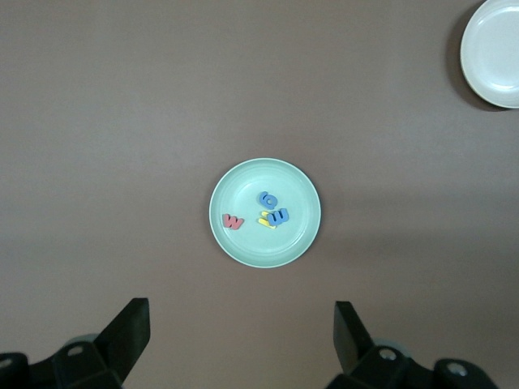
(1) I need to know whether the green plate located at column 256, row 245 is less than 800mm from the hand's fingertips. Reply YES or NO.
Solution: YES.
